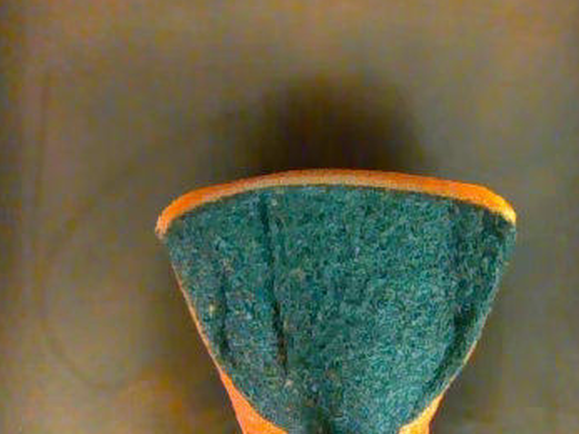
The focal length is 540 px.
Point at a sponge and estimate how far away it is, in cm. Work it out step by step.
Pixel: (339, 262)
Endpoints: (229, 186), (457, 371)
Size in the image = √((457 − 229)² + (371 − 186)²) = 294 px
Actual size ≈ 4.9 cm
Depth = focal length × actual size / size in the image = 540 × 4.9 / 294 = 9.0 cm
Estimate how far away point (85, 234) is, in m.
0.12
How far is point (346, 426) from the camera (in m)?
0.09
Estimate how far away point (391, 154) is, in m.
0.12
